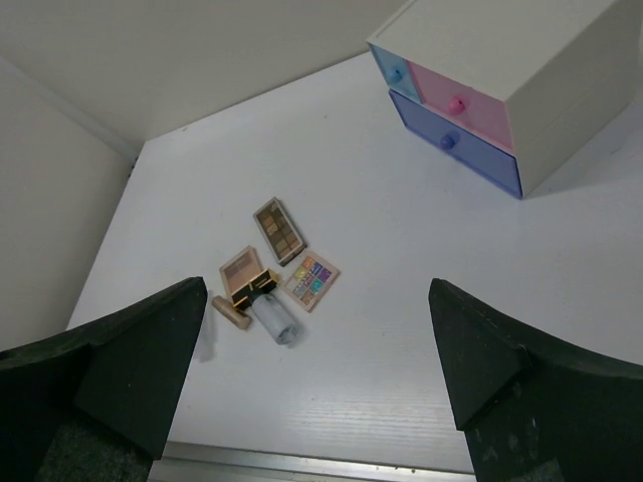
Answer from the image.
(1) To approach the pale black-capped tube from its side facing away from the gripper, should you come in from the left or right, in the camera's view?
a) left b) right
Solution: a
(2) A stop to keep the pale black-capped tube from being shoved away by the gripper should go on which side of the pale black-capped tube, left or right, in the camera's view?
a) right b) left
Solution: b
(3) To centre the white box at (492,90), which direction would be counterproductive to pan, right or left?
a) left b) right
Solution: a
